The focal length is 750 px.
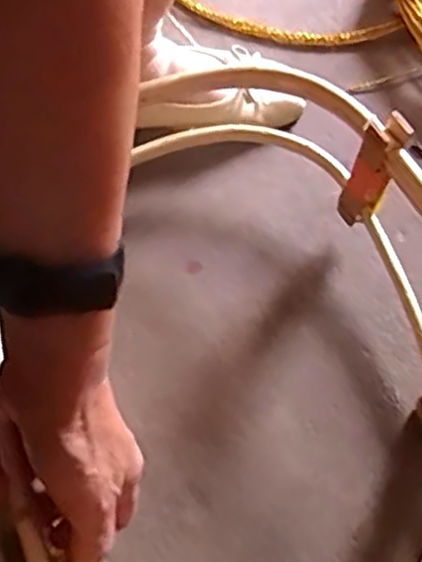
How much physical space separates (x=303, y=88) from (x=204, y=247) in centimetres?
15.1

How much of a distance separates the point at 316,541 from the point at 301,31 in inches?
17.17

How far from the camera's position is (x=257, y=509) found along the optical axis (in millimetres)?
537

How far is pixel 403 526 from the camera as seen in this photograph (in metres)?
0.53

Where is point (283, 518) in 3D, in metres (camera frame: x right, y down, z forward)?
(0.049, 0.151, 0.535)

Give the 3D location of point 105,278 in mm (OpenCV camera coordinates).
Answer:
(-44, -3, 328)

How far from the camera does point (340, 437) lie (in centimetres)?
55.2

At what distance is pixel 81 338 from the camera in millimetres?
344

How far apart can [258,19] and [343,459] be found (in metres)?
0.41

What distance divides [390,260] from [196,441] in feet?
0.61

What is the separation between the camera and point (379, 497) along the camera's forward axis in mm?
538

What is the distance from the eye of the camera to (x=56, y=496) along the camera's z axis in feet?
1.30

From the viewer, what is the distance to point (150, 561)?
0.52m

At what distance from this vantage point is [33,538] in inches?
16.31

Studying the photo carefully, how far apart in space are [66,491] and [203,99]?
1.081ft

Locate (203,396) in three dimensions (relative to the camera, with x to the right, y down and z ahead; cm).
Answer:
(-0.4, 7.7, 56.0)

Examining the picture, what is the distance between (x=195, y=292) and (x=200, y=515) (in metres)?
0.15

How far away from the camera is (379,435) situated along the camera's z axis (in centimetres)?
55.2
